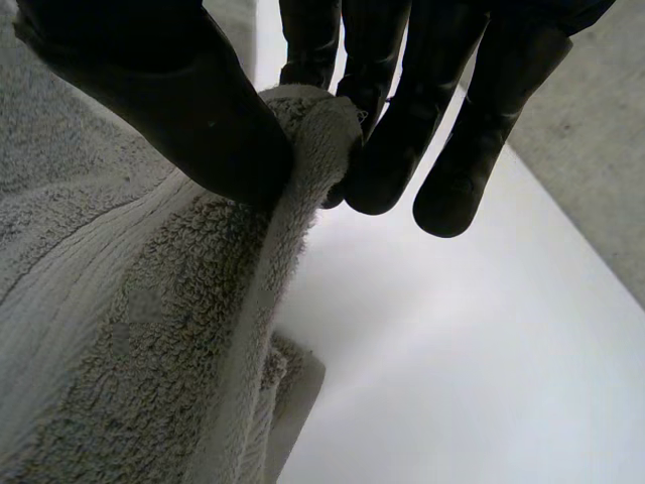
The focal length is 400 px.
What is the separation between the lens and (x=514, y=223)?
494 millimetres

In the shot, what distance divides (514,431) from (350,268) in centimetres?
18.0

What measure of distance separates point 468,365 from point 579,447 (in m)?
0.125

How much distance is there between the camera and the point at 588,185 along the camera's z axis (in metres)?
0.567

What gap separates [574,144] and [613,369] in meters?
0.317

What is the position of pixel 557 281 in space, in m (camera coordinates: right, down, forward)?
(0.283, 0.051, 0.466)

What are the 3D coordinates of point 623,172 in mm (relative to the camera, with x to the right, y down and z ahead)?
(415, -90, 535)

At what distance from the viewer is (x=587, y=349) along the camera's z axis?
1.372 feet

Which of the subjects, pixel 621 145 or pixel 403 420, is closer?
pixel 403 420

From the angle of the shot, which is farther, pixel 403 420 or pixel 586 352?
pixel 586 352

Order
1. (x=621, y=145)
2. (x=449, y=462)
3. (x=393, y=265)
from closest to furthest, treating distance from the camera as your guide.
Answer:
(x=449, y=462) → (x=393, y=265) → (x=621, y=145)

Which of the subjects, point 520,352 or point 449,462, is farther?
point 520,352

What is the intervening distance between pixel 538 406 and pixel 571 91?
45.1 centimetres

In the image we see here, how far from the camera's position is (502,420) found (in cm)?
30.7

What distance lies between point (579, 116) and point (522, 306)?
32.9 centimetres

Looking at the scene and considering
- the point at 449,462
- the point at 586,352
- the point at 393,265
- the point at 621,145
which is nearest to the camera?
the point at 449,462

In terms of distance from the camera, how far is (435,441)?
0.271 m

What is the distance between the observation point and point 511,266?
43.4 centimetres

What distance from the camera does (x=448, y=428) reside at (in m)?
0.281

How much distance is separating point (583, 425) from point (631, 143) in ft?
1.260

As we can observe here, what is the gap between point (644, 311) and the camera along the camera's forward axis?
54.7cm

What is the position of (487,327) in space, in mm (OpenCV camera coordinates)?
(152, 80, 357)

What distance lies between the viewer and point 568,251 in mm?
529
